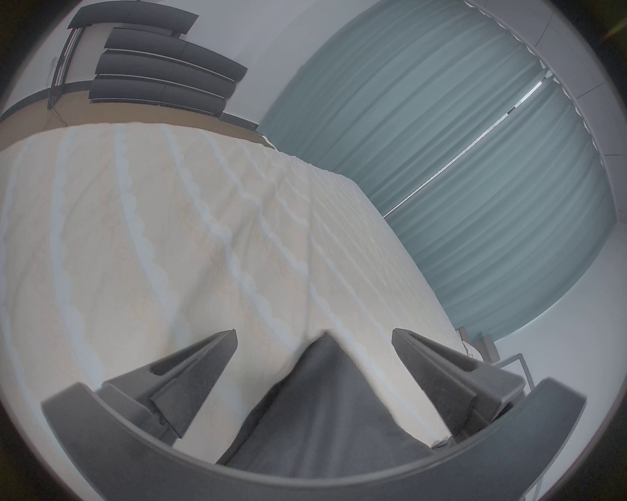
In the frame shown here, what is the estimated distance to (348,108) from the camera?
1.14 metres

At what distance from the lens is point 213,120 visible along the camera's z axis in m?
1.22

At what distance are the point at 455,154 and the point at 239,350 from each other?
1545mm

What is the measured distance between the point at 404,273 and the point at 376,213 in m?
0.42

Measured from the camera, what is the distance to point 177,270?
0.12 meters

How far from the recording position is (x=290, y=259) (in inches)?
8.60

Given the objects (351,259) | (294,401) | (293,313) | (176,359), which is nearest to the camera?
(176,359)

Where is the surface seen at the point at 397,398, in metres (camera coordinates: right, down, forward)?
(0.133, 0.233, 0.196)

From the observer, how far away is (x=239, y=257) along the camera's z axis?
0.548ft

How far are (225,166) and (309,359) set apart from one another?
0.941 feet

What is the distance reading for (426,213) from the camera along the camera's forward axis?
1114 millimetres

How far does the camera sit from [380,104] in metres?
1.01

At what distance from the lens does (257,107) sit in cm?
141.8

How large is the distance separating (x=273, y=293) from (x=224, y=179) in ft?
0.58

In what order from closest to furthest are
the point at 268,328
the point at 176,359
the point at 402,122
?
the point at 176,359, the point at 268,328, the point at 402,122

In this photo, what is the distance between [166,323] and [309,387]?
125mm

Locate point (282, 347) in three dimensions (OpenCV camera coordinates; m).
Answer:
(-0.028, 0.090, 0.142)

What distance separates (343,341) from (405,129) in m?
1.46

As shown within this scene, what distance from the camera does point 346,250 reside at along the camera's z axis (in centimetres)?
35.1

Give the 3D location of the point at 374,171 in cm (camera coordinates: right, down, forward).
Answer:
(47.8, -62.1, 120.9)

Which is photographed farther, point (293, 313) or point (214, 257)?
point (293, 313)

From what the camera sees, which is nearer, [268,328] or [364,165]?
[268,328]

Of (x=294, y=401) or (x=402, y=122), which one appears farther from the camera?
(x=402, y=122)
